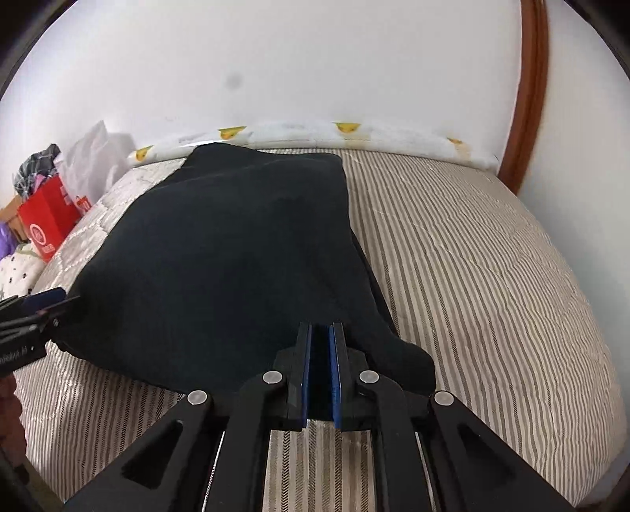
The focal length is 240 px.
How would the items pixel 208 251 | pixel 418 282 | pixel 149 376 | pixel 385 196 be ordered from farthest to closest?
pixel 385 196 → pixel 418 282 → pixel 208 251 → pixel 149 376

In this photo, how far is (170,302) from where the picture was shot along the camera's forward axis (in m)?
0.138

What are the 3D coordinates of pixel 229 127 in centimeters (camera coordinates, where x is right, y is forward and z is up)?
(-20.6, 46.1, 32.0)

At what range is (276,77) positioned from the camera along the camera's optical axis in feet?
1.272

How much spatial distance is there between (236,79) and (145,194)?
357 mm

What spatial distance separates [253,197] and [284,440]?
0.195 metres

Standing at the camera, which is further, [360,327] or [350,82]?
[350,82]

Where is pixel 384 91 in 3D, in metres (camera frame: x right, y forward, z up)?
(0.137, 0.406, 0.374)

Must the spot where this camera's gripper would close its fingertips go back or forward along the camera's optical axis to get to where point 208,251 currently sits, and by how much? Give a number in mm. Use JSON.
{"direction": "forward", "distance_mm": 30}

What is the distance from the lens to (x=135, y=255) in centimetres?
15.8

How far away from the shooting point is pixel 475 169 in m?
0.454

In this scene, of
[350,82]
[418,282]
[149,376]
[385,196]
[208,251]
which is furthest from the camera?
[350,82]

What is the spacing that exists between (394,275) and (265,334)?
0.147m

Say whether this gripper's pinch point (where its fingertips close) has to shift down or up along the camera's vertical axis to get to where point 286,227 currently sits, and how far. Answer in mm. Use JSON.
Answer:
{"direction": "up", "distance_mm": 66}

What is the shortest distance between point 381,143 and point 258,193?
1.147ft

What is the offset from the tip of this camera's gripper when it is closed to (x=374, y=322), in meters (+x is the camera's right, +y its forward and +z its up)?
(0.031, 0.007, 0.004)

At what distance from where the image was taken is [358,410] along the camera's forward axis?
2.60 inches

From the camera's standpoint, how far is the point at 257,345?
130 mm

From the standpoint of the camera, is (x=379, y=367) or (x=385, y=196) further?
(x=385, y=196)

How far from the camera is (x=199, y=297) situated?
14.1cm

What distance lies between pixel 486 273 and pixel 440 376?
148 millimetres

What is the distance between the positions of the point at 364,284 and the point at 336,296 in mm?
21

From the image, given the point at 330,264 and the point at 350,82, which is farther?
the point at 350,82

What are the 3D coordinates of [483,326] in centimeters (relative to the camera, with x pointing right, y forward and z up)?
(15.9, 19.3, -5.8)

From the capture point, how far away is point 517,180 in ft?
1.563

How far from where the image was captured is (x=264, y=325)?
0.446ft

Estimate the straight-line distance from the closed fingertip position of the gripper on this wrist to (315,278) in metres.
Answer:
0.039
